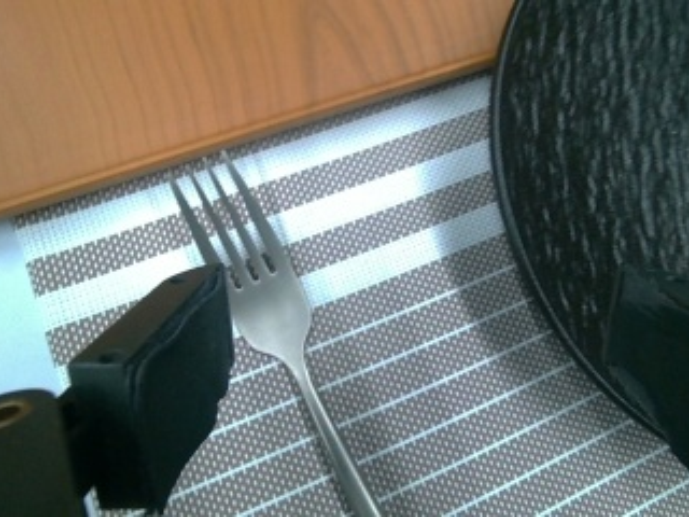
Can you tell how far the tray at 188,89 is from the camera?
[A] 23.1 centimetres [B] 11.3 centimetres [C] 16.2 centimetres
Answer:
C
What's the distance from my viewpoint to the placemat at 405,356?
[A] 32.0 centimetres [B] 15.2 centimetres
Answer:
B
closer to camera: the fork at 268,309 or the surface at 644,287?
[A] the surface at 644,287 [B] the fork at 268,309
Answer:
A
